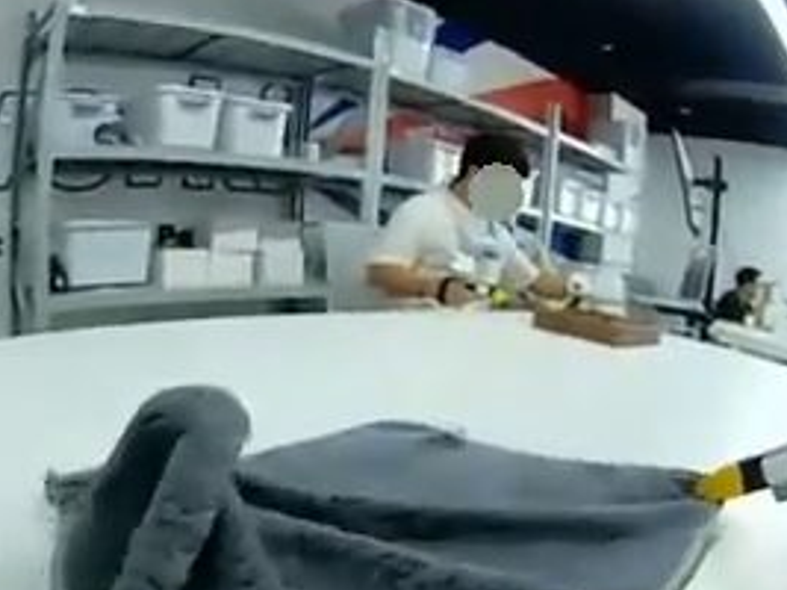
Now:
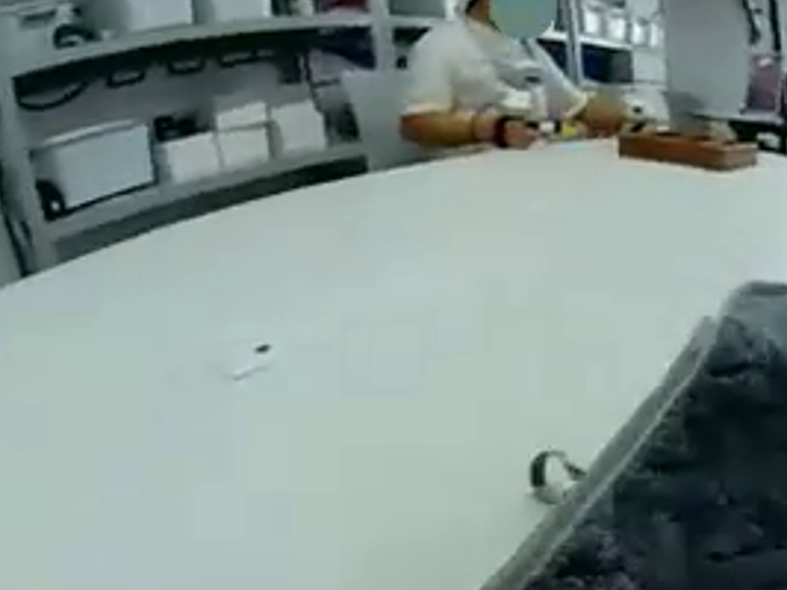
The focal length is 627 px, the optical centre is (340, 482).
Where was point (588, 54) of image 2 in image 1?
[558, 232]
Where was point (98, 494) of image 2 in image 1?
[101, 443]
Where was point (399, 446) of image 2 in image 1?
[261, 447]
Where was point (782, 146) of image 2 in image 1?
[702, 331]
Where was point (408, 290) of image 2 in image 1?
[303, 388]
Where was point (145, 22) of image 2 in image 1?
[173, 137]
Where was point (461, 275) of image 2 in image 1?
[341, 385]
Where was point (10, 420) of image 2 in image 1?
[43, 408]
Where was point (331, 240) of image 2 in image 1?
[269, 354]
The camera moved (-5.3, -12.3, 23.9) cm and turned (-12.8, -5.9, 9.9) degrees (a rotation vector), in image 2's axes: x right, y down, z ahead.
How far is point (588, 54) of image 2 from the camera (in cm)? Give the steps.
Same point in image 1: (558, 232)
Lens distortion: too large to triangulate
Estimated depth ~ 344.9 cm
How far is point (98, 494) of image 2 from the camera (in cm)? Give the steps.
Same point in image 1: (101, 443)
Lens distortion: too large to triangulate
Estimated depth ~ 28.0 cm
